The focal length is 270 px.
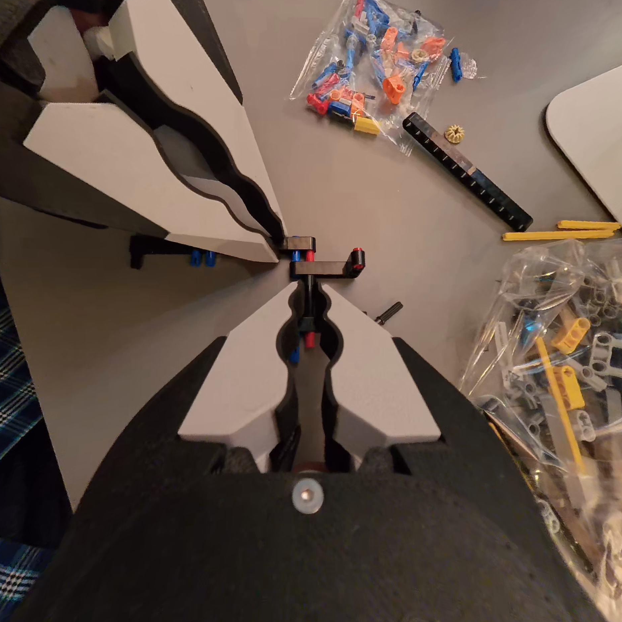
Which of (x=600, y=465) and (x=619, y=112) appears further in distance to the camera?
(x=619, y=112)

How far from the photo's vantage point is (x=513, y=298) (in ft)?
0.451

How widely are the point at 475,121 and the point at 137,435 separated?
25.4 cm

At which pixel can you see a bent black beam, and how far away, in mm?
[323, 269], 151 mm

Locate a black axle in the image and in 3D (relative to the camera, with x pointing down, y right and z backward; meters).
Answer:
(309, 298), at (-0.006, 0.000, -0.132)

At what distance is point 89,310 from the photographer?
0.145 m

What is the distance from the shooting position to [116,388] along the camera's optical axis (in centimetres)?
13.9

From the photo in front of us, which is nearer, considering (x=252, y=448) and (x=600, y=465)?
(x=252, y=448)

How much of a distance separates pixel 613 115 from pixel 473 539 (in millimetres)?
295

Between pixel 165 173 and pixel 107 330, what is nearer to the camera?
pixel 165 173

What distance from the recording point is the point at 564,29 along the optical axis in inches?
8.16

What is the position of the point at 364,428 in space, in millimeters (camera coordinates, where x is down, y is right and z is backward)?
(29, 13, -66)

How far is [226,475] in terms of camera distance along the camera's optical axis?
5.2 centimetres

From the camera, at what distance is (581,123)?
18.6 cm

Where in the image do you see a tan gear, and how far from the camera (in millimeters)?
(454, 133), 179 millimeters

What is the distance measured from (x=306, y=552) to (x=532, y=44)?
13.13 inches

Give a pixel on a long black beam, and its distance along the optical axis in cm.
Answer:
(465,170), 16.8 cm

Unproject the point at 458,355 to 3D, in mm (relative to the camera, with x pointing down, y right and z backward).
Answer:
(26, 85, -154)

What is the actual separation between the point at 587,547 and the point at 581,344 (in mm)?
97

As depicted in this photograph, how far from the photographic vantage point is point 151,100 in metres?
0.091

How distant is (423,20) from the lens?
196 mm

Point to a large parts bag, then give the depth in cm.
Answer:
[545,371], 14.8 cm
